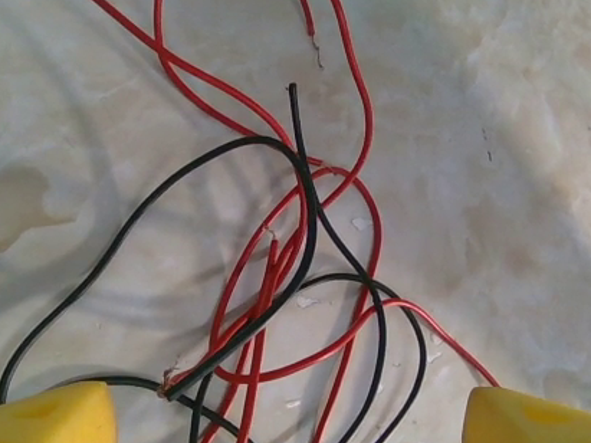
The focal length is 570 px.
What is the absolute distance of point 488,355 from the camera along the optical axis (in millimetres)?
310

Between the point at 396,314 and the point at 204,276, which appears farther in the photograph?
the point at 396,314

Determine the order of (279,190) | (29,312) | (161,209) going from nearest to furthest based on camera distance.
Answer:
(29,312) < (161,209) < (279,190)

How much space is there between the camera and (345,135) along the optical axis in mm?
288

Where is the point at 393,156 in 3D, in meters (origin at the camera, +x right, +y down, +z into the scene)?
(0.052, -0.035, 0.303)

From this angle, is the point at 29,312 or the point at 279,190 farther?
the point at 279,190

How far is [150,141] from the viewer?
0.760 feet

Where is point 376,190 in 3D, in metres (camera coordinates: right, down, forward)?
(0.041, -0.016, 0.291)

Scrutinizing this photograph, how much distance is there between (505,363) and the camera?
12.42 inches

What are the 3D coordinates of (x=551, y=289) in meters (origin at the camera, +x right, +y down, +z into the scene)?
(0.157, 0.042, 0.350)

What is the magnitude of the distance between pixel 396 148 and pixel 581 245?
163mm

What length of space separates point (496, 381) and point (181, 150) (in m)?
0.205

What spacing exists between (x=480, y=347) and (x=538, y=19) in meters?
0.248

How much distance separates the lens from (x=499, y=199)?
34.2 centimetres

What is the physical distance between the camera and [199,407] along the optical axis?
0.215 m

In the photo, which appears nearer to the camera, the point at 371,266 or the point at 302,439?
the point at 302,439

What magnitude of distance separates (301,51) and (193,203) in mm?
103

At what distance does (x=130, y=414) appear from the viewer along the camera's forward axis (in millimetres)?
207

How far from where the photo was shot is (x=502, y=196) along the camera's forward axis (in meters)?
0.344

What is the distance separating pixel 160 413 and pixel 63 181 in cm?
9.4

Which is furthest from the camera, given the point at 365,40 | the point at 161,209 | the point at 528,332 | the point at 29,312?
the point at 528,332

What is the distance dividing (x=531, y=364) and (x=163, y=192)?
0.232 m

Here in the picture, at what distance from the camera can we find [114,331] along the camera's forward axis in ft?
0.687
